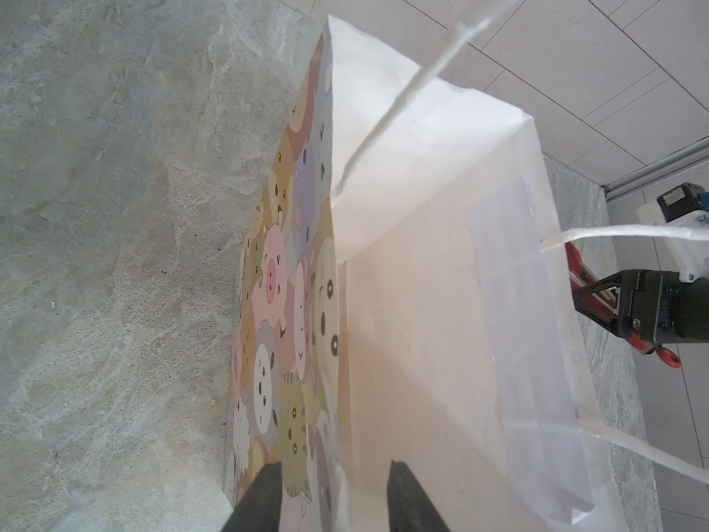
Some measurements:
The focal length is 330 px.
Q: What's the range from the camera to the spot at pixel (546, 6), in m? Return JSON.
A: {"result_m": 0.540}
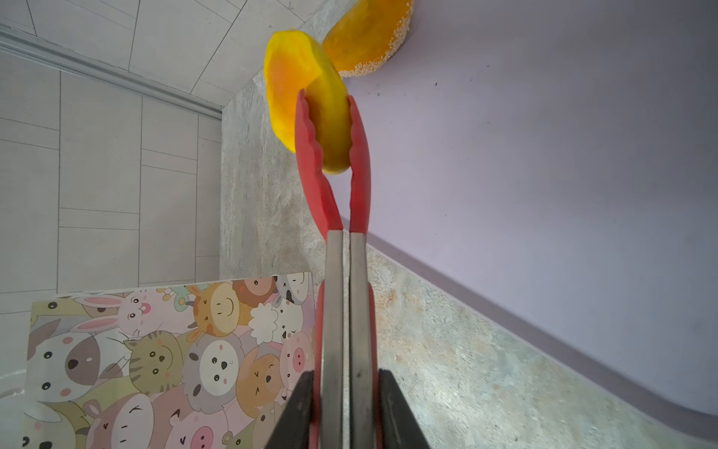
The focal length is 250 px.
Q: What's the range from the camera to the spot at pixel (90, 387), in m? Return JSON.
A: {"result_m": 0.206}
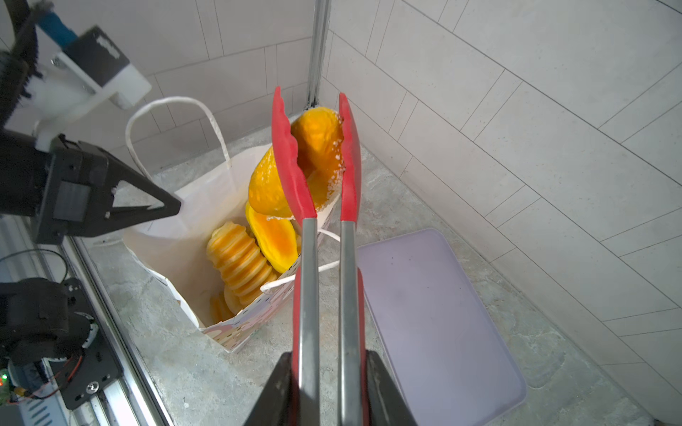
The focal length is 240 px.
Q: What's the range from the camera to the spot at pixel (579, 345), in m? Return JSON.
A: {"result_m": 0.580}
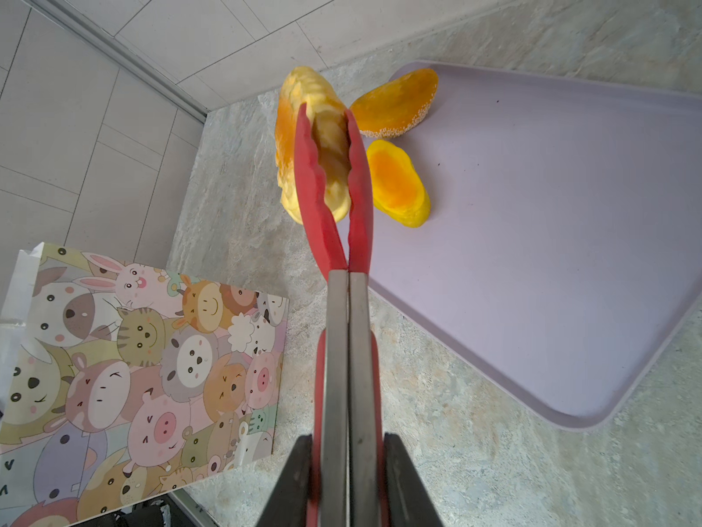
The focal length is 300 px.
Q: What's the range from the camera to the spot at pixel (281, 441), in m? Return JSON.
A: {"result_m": 0.390}
